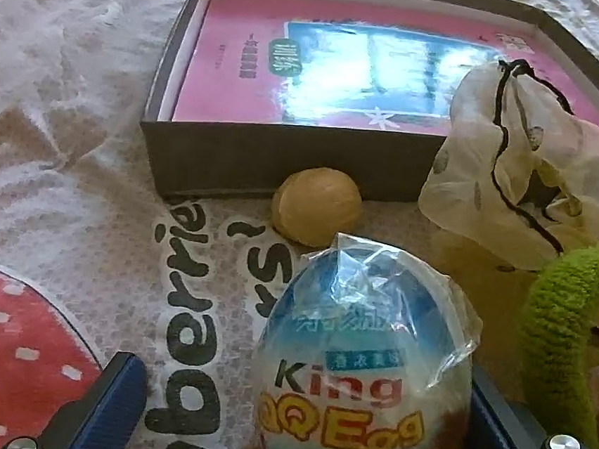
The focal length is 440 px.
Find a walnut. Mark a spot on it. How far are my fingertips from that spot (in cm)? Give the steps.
Where the fingertips would meet: pixel (297, 354), depth ≈ 13.1 cm
Walnut: pixel (317, 205), depth ≈ 15.2 cm
Forward = object depth - fingertip depth = 15.2 - 13.1 = 2.1 cm
Right of the fingertips ≈ 0.7 cm
Down from the fingertips ≈ -4.7 cm
Total distance = √(forward² + right² + down²) = √(2.1² + 0.7² + (-4.7)²) = 5.2 cm
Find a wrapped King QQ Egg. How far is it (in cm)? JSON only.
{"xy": [361, 384], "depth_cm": 7.8}
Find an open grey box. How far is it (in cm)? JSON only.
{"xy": [262, 174], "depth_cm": 16.9}
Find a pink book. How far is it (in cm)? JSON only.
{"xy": [249, 62], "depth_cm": 23.8}
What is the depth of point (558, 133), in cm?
13.4
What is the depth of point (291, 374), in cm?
8.3
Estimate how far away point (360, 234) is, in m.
0.167
